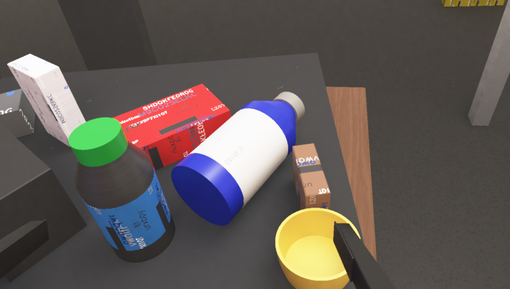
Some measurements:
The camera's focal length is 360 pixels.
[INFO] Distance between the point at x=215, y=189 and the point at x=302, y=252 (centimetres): 7 centimetres
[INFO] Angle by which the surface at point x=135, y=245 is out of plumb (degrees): 0 deg
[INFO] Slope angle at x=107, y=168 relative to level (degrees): 62 deg
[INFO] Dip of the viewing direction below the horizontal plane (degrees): 40 deg
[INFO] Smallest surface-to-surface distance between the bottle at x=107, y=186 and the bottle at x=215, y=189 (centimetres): 1 centimetre
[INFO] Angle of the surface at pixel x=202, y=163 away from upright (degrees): 85 deg
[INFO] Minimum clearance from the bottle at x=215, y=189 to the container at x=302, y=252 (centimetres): 3 centimetres
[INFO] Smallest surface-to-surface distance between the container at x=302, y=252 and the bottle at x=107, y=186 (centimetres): 8 centimetres
